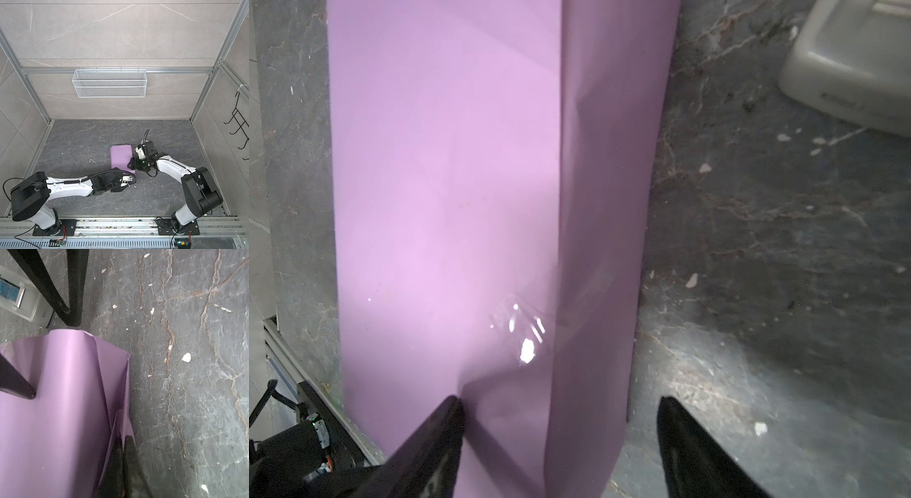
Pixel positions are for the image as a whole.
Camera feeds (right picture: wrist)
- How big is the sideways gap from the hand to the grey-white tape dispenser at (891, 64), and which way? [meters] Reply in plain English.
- For the fingers to line up with the grey-white tape dispenser at (891, 64), the hand should shift 0.082 m to the right.
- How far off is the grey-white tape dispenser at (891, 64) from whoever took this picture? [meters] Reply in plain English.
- By my estimate, the grey-white tape dispenser at (891, 64) is 0.069 m from the camera.
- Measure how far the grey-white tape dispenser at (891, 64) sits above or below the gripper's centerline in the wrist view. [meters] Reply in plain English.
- In the wrist view, the vertical jog that puts the tool tip in line with the grey-white tape dispenser at (891, 64) is 0.094 m up.
